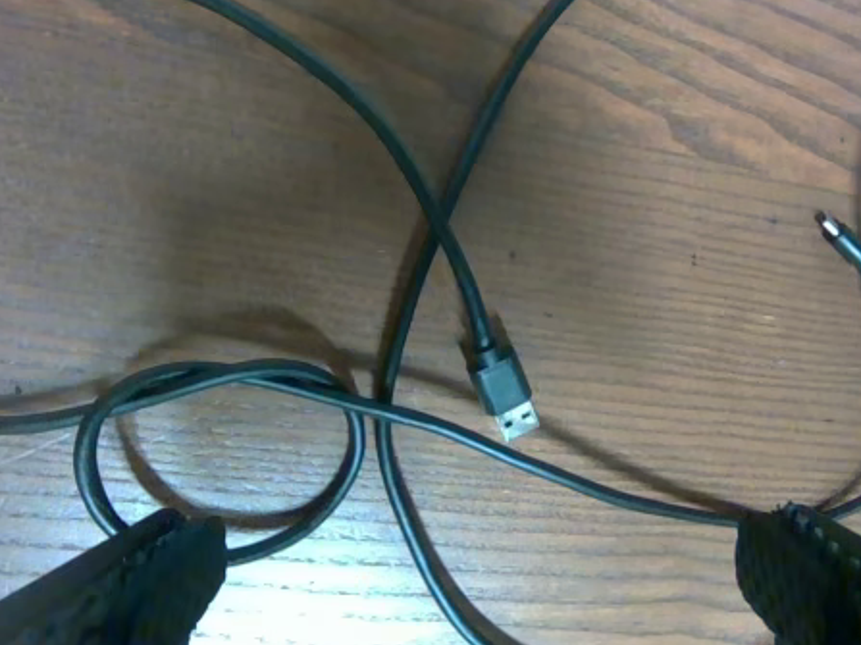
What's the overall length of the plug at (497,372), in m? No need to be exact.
0.03 m

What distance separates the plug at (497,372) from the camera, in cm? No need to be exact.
19 cm

